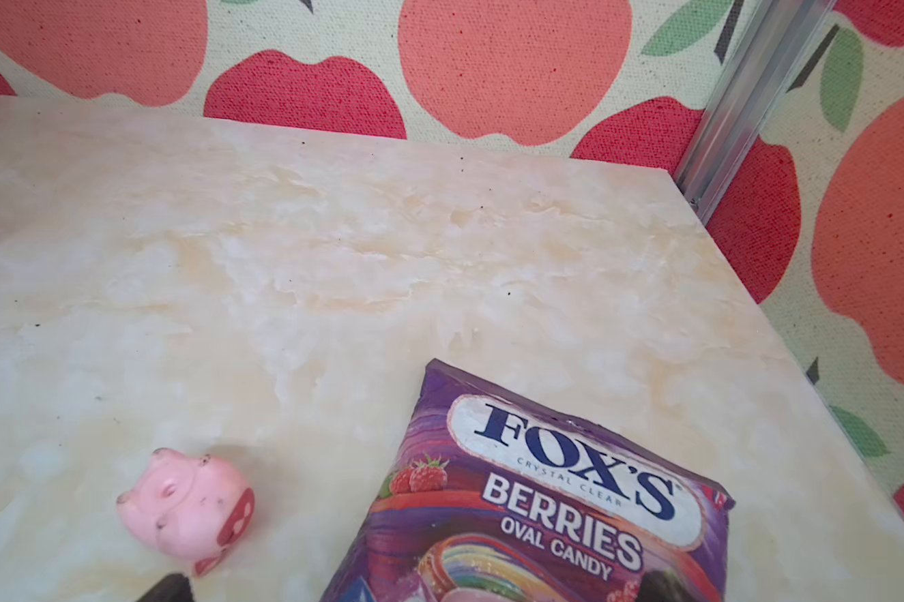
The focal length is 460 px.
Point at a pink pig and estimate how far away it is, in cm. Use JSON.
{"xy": [186, 509], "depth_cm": 14.7}
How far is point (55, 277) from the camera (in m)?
0.249
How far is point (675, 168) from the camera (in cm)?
43.4
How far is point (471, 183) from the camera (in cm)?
36.0
